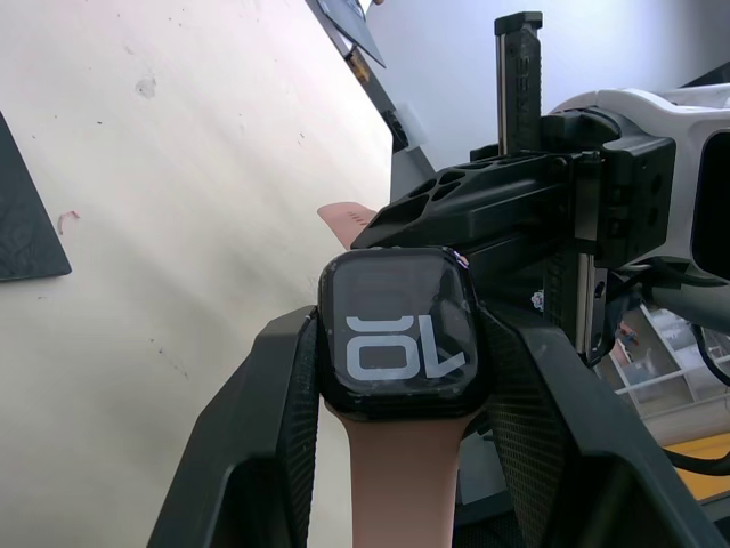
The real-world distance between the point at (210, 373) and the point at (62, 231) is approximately six centimetres.
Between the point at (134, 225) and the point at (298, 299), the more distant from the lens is the point at (298, 299).
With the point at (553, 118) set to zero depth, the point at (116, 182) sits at two centimetres.
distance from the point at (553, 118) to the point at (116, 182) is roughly fourteen centimetres
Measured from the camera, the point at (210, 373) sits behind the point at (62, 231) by two centimetres.
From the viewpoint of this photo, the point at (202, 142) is twenty centimetres away.
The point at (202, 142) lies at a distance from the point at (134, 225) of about seven centimetres.
